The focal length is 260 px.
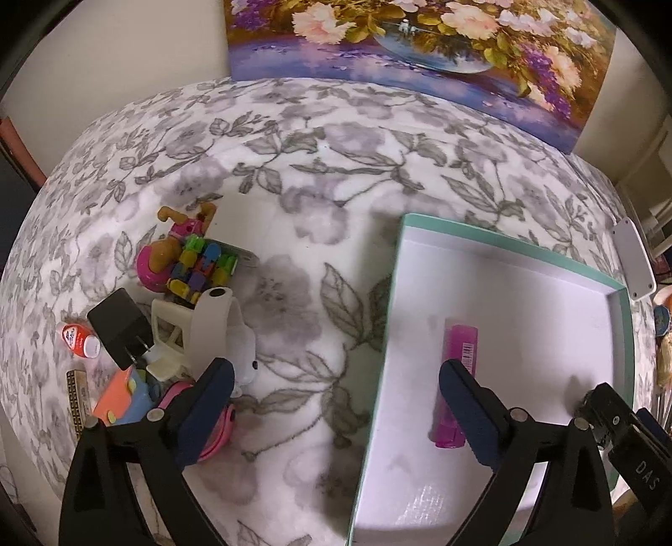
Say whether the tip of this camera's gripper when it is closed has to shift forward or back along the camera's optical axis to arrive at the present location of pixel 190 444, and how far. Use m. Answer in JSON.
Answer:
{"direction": "back", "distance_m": 0.067}

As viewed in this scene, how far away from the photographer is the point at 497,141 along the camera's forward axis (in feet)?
0.800

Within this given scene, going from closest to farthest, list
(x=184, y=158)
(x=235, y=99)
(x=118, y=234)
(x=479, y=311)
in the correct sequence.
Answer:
(x=479, y=311)
(x=118, y=234)
(x=184, y=158)
(x=235, y=99)

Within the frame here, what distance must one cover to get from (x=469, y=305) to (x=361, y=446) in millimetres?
120

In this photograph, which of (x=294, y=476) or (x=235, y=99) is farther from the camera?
(x=235, y=99)

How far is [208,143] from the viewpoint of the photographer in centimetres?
23.3

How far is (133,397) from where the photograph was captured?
12.4cm

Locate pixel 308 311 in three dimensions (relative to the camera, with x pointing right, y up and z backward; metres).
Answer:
(-0.018, -0.014, -0.167)

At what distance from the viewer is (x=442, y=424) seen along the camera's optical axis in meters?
0.132

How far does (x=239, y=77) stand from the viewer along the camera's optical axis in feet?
0.953

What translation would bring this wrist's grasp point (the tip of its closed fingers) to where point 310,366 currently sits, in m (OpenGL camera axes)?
(-0.015, -0.013, -0.025)

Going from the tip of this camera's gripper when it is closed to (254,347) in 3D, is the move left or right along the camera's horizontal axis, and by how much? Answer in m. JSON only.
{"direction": "left", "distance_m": 0.050}

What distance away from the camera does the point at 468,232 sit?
0.160 metres

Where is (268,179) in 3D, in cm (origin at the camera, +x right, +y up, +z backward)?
(-5.8, 9.6, -20.7)

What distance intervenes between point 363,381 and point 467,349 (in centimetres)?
6.9

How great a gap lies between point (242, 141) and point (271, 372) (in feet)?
0.754

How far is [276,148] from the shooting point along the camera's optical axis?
21.6 cm

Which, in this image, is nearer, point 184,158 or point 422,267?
point 422,267

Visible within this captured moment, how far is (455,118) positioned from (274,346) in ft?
1.110

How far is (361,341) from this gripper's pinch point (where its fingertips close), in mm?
35

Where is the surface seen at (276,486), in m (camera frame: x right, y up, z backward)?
(-0.037, -0.125, -0.126)

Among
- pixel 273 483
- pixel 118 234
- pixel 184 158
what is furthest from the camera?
pixel 184 158

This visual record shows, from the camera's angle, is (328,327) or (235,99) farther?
(235,99)

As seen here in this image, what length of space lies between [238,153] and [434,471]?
0.304 m

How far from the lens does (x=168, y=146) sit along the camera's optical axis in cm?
23.8

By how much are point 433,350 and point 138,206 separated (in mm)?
292

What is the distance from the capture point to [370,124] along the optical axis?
0.781ft
